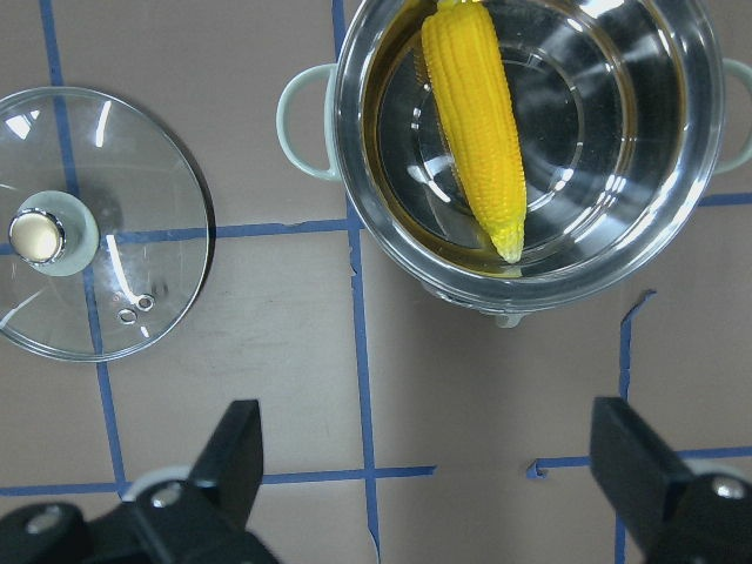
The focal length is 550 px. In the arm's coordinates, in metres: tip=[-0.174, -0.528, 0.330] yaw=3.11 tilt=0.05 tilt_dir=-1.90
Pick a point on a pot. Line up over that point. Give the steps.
Pot: at (355, 122)
Where the gripper would land: (401, 267)
Offset right in the picture ≈ -0.030 m
Offset up in the picture ≈ 0.107 m
Picture right, in the arm's axes = (cos(yaw), sin(yaw)) = (cos(3.11), sin(3.11)) = (-1.000, 0.032)
Picture up, in the arm's axes = (-sin(yaw), cos(yaw)) = (-0.032, -1.000)
Move = offset right × picture right + offset up × picture up = -0.030 × (-1.000, 0.032) + 0.107 × (-0.032, -1.000) = (0.027, -0.108) m
Goal = tip + move = (-0.174, -0.528) + (0.027, -0.108) = (-0.147, -0.636) m
Length of the move = √(0.027² + (-0.108)²) = 0.111 m
Lined up before the move (within 0.02 m)? 0.111 ≥ 0.02, so no
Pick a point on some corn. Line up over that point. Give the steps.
Corn: at (477, 122)
Where the gripper would land: (401, 267)
Offset right in the picture ≈ 0.050 m
Offset up in the picture ≈ 0.110 m
Picture right, in the arm's axes = (cos(yaw), sin(yaw)) = (cos(3.11), sin(3.11)) = (-1.000, 0.032)
Picture up, in the arm's axes = (-sin(yaw), cos(yaw)) = (-0.032, -1.000)
Move = offset right × picture right + offset up × picture up = 0.050 × (-1.000, 0.032) + 0.110 × (-0.032, -1.000) = (-0.054, -0.108) m
Goal = tip + move = (-0.174, -0.528) + (-0.054, -0.108) = (-0.228, -0.636) m
Length of the move = √((-0.054)² + (-0.108)²) = 0.121 m
Lined up before the move (within 0.02 m)? 0.121 ≥ 0.02, so no
